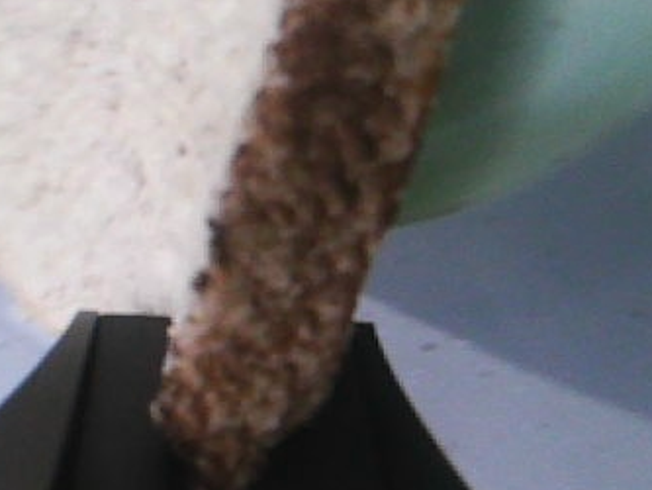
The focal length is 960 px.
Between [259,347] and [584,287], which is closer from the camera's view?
[259,347]

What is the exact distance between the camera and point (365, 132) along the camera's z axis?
82mm

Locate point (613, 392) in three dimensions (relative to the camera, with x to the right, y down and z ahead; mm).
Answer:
(41, 21, 145)

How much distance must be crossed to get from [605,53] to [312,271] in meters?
0.051

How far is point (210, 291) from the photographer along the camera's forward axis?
0.085 metres

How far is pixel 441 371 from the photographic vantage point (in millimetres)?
163

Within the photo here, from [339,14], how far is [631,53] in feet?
0.158

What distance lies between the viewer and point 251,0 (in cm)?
12.0

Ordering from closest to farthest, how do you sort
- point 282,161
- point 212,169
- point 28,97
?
point 282,161 < point 212,169 < point 28,97

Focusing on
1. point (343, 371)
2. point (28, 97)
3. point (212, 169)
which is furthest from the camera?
point (28, 97)

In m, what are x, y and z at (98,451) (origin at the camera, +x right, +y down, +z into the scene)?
(-0.021, 0.019, 0.090)

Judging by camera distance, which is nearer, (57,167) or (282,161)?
(282,161)

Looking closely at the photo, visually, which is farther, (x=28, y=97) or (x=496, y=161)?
(x=28, y=97)

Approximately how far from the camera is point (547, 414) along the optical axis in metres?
0.154

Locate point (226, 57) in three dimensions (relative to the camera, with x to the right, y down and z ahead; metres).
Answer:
(-0.013, -0.024, 0.124)

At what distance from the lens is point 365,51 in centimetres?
7.9

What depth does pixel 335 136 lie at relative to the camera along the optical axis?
0.267 ft

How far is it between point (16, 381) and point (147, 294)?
135mm

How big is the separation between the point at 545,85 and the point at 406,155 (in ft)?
0.133

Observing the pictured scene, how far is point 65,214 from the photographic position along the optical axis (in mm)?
146

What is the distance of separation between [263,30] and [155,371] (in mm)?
45

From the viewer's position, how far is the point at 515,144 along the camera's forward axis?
0.396ft
